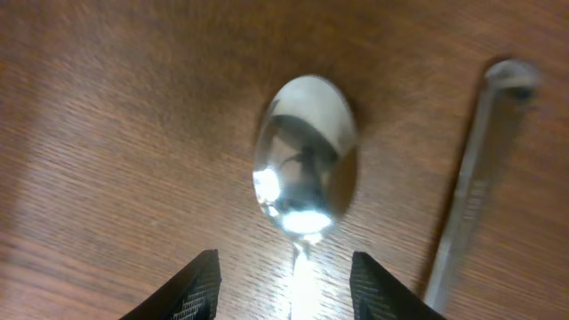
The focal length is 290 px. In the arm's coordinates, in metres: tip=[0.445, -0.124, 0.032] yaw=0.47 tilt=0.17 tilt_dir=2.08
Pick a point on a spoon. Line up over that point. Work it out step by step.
Spoon: pixel (305, 169)
Going straight down, the gripper lands at: (282, 232)
Gap right in the image ≈ 0.008 m
Gap up in the image ≈ 0.026 m
Image right, in the arm's axes = (cos(yaw), sin(yaw)) = (cos(0.47), sin(0.47)) = (0.892, 0.453)
Image up, in the arm's axes = (-sin(yaw), cos(yaw)) = (-0.453, 0.892)
Move = gap right · image right + gap up · image up = 0.008 · (0.892, 0.453) + 0.026 · (-0.453, 0.892) = (-0.005, 0.027) m
New position = tip + move = (0.445, -0.124) + (-0.005, 0.027) = (0.440, -0.097) m
Distance to move = √((-0.005)² + 0.027²) = 0.027 m
Lined up before moving (within 0.02 m)? 0.027 ≥ 0.02, so no
